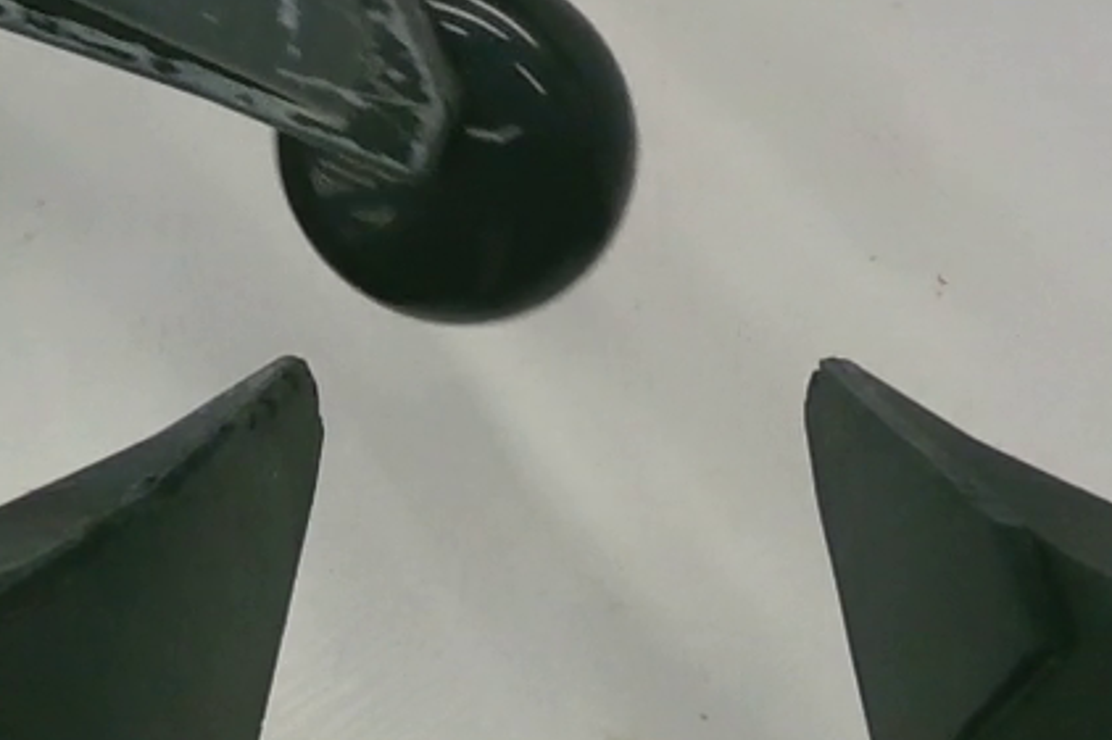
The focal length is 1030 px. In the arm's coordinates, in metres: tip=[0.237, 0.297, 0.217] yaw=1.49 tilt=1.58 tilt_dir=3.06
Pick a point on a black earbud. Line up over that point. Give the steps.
Black earbud: pixel (494, 175)
Where the gripper would land: (565, 381)
Gap right in the image ≈ -0.007 m
Gap up in the image ≈ 0.008 m
Image right, in the arm's axes = (cos(yaw), sin(yaw)) = (cos(1.49), sin(1.49)) = (0.081, 0.997)
Image up, in the arm's axes = (-sin(yaw), cos(yaw)) = (-0.997, 0.081)
Move = gap right * image right + gap up * image up = -0.007 * (0.081, 0.997) + 0.008 * (-0.997, 0.081) = (-0.009, -0.006) m
Goal = tip + move = (0.237, 0.297) + (-0.009, -0.006) = (0.228, 0.291) m
Distance to move = sqrt((-0.009)^2 + (-0.006)^2) = 0.011 m
Already lined up (within 0.02 m)? 0.011 < 0.02, so yes
